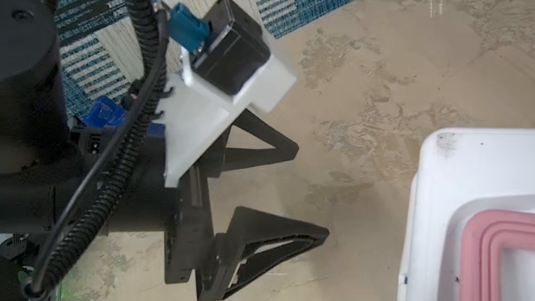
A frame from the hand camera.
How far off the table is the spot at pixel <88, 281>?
0.0 cm

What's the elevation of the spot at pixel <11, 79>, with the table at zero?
25.6 cm

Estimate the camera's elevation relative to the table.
30.3 cm

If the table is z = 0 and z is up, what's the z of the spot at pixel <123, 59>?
4.6 cm

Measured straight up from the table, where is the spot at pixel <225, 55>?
22.3 cm

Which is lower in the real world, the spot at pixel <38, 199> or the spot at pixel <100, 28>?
The spot at pixel <100, 28>

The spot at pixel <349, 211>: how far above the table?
0.0 cm

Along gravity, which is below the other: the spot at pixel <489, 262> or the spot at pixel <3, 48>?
The spot at pixel <489, 262>

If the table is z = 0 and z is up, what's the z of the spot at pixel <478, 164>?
12.8 cm

